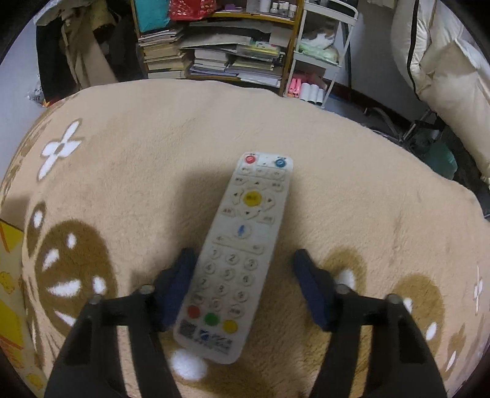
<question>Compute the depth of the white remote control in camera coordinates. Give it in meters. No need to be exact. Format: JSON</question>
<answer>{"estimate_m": 0.09}</answer>
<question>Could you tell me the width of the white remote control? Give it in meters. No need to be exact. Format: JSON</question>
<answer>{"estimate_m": 0.04}</answer>
